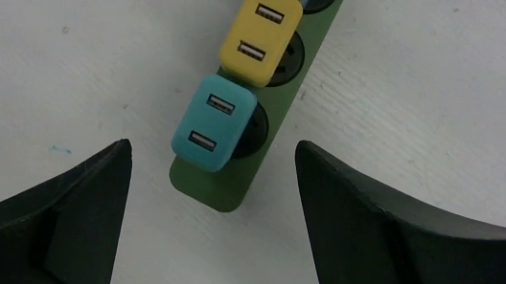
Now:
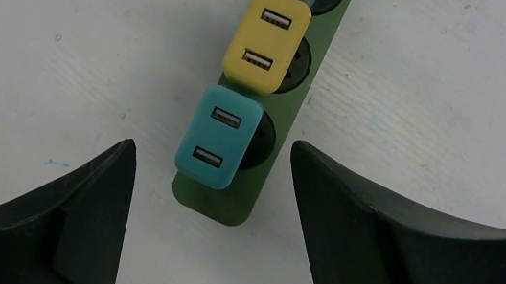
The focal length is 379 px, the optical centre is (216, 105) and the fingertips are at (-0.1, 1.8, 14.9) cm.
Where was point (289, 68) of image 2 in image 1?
[282, 61]
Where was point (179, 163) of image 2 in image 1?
[175, 146]
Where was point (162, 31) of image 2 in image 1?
[164, 26]
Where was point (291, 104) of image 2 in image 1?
[284, 98]
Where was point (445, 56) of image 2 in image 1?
[433, 58]
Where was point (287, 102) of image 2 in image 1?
[280, 96]
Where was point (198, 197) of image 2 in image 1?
[193, 182]
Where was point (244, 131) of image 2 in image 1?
[237, 118]
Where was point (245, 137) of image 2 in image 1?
[238, 124]
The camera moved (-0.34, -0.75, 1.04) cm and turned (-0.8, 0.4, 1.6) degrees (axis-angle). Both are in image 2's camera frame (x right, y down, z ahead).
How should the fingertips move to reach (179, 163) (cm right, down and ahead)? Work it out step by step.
In image 1: (175, 146)
Lens distortion: small
With the camera's turn undone = (175, 146) rotated by (0.8, -0.4, -1.6) degrees = (173, 142)
Shift in y = 142 − 163 = -21 px
Pixels from centre = 142 − 105 = 37 px
Depth = (focal length × move down − pixels from centre × move ahead) / shift = (379 × (-0.75) − 37 × 1.04) / (-21) = (-284.25 − 38.48) / (-21) = -322.73 / (-21) = 15.4 cm
Right of the camera = (x − centre x) × depth / focal length = (179 − 216) × 15.4 / 379 = -1.5 cm
Down from the camera = (y − centre y) × depth / focal length = (163 − 105) × 15.4 / 379 = 2.4 cm
From the fingertips = (right, down, depth) − fingertips = (-1.5, 2.4, 15.4) − (-0.1, 1.8, 14.9) = (-1.4, 0.6, 0.5) cm
Between the fingers? yes
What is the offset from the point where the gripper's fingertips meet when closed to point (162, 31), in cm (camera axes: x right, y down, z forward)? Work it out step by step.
In image 1: (164, 26)
Lens distortion: small
With the camera's turn undone = (164, 26) rotated by (0.8, -0.4, -1.6) degrees = (159, 22)
Shift in y = 22 − 31 = -9 px, too small to triangulate
Depth by eye ≈ 22.8 cm
Right of the camera = (x − centre x) × depth / focal length = (162 − 216) × 22.8 / 379 = -3.2 cm
Down from the camera = (y − centre y) × depth / focal length = (31 − 105) × 22.8 / 379 = -4.5 cm
From the fingertips = (right, down, depth) − fingertips = (-3.2, -4.5, 22.8) − (-0.1, 1.8, 14.9) = (-3.1, -6.3, 7.9) cm
Between the fingers? no
